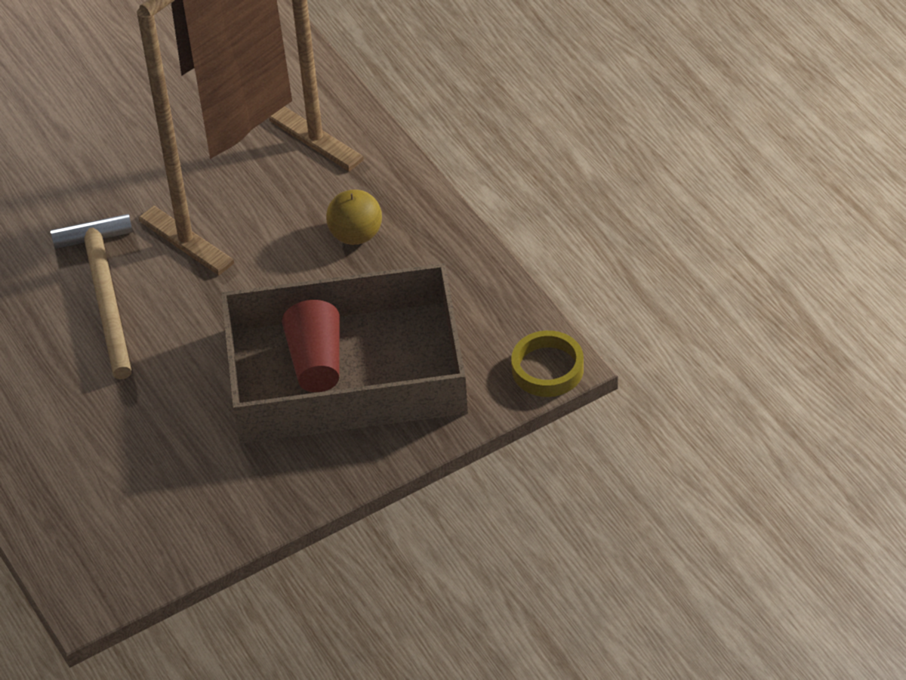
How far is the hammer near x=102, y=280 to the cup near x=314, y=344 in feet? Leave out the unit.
1.1
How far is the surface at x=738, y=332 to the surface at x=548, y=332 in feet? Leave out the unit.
3.1
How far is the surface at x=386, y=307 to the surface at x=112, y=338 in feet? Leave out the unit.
1.2
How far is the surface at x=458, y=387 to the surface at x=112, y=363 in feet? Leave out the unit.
1.5
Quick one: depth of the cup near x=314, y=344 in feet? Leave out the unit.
11.4
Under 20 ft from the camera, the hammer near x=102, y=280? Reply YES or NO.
YES
